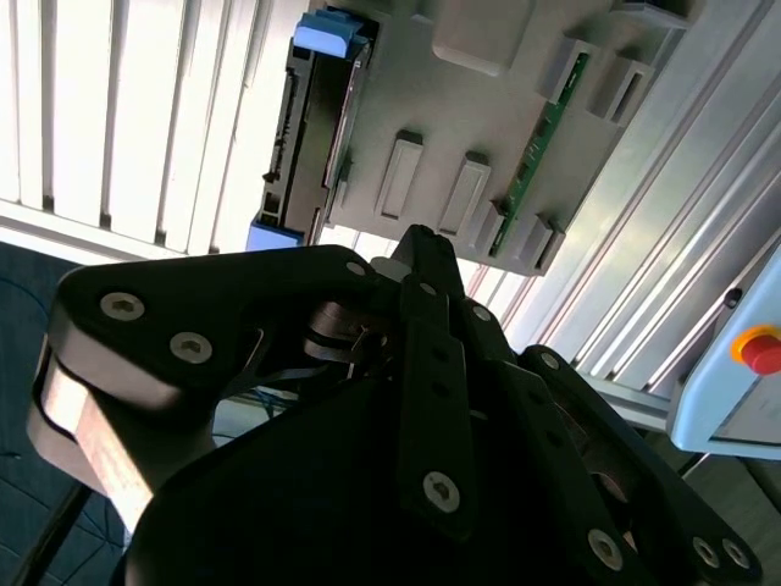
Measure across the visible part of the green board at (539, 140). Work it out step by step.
Real span ≈ 13.0 cm
Endpoints: (489, 251), (579, 55)
Span in the image = sqrt((579 - 489)^2 + (251 - 55)^2) = 216 px
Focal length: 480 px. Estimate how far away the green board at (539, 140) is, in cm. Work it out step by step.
Distance from the camera = focal length * real span / span in the image = 480 * 13.0 / 216 = 28.9 cm
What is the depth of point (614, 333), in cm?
40.6
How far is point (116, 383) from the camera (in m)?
0.07
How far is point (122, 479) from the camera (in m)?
0.07
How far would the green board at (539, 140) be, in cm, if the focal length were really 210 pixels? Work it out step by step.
Distance from the camera = focal length * real span / span in the image = 210 * 13.0 / 216 = 12.6 cm
